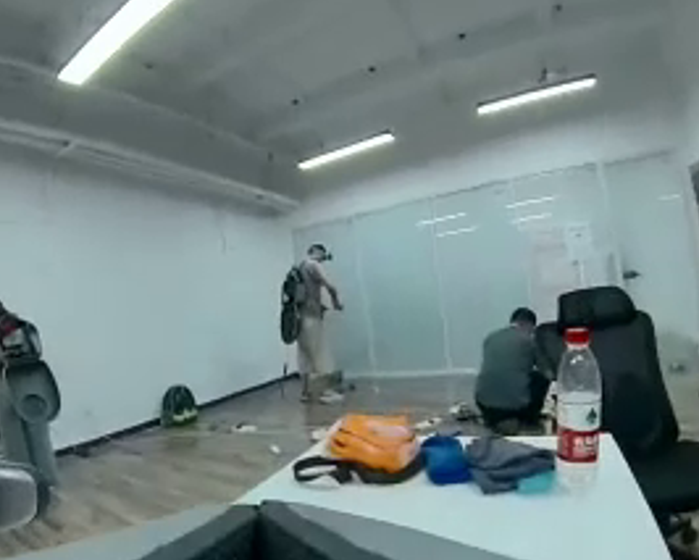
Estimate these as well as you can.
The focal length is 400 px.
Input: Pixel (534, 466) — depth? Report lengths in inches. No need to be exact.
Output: 22
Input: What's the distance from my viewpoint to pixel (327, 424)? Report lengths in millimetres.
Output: 3649
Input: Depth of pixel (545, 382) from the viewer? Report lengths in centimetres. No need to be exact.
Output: 288
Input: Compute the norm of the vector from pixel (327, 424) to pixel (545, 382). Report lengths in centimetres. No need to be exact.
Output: 195
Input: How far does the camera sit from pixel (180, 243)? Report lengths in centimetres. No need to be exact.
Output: 455
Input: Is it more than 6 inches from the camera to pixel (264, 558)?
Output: no
